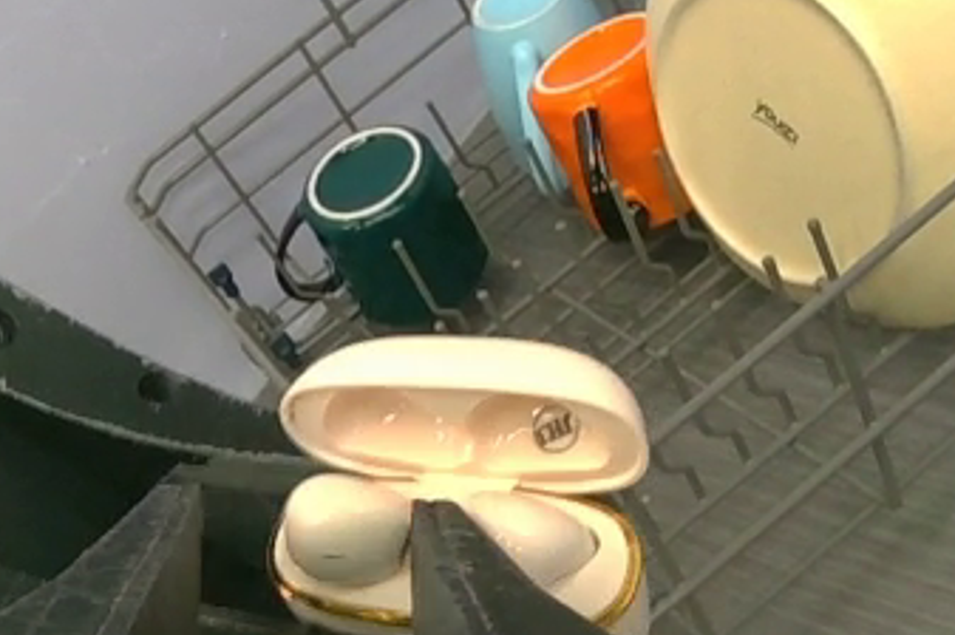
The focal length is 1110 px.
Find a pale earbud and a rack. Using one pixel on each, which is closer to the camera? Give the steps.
Pale earbud: at (347, 520), depth ≈ 15.4 cm
Rack: at (800, 415), depth ≈ 52.3 cm
Comparison: 15.4 < 52.3
Closer: pale earbud
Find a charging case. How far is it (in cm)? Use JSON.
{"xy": [440, 415], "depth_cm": 15.6}
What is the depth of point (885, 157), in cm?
39.4
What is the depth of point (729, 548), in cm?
49.3
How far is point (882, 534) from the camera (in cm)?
47.0
